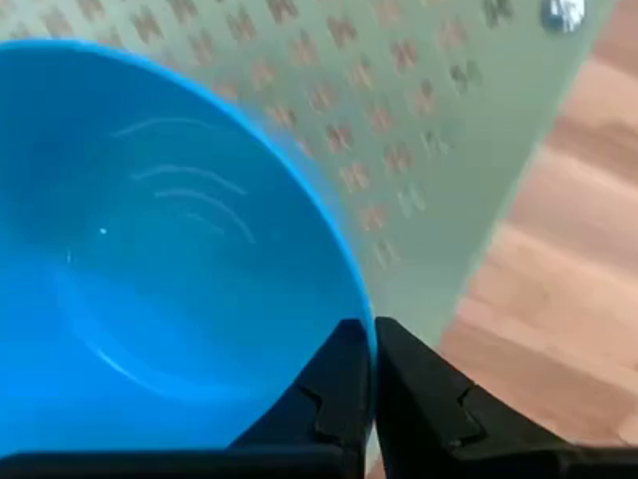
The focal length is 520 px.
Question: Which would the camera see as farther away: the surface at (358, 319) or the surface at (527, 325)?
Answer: the surface at (527, 325)

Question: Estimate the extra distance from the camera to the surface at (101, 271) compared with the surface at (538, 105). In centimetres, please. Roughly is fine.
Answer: 3cm

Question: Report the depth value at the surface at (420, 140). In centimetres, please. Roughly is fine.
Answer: 13cm

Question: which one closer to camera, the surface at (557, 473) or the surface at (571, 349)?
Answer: the surface at (557, 473)

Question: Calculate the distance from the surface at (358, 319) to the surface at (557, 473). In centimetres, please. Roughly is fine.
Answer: 7cm

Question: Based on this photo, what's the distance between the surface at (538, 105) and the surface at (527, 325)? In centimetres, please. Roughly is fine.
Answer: 19cm

